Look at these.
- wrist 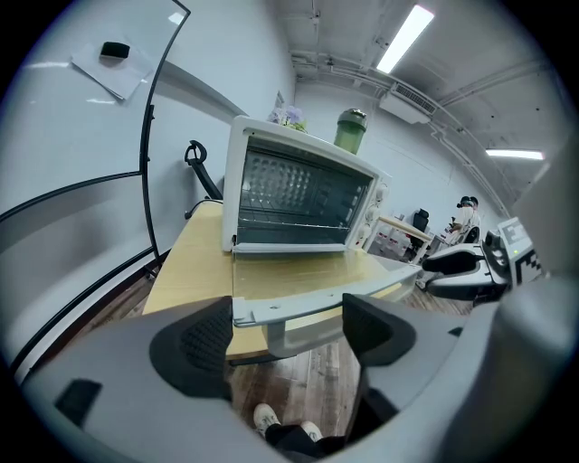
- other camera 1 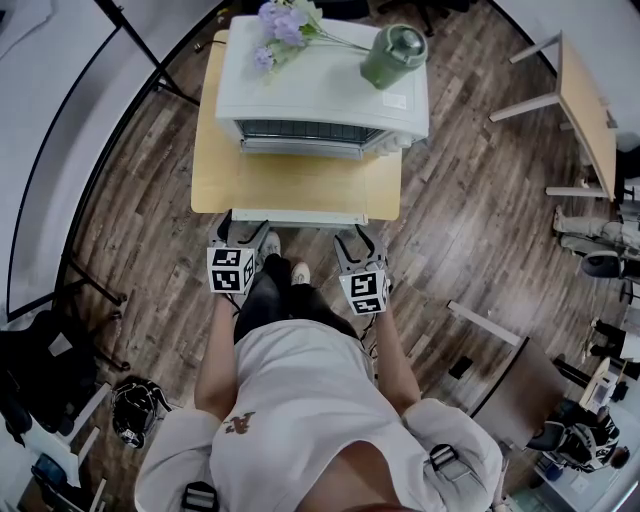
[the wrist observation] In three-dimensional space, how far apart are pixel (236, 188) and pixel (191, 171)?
Around 1260 millimeters, point to point.
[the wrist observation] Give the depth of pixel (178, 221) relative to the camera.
1088 millimeters, roughly.
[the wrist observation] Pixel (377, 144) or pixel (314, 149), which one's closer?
I'd say pixel (314, 149).
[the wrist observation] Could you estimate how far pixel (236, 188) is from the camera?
Estimated at 223 millimeters.
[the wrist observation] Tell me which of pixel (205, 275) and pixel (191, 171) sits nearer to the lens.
Pretty sure it's pixel (205, 275).
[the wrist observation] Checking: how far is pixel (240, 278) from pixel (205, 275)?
About 67 millimeters.
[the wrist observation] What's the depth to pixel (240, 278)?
It's about 249 millimeters away.
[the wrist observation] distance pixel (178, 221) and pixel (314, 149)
approx 1383 millimeters
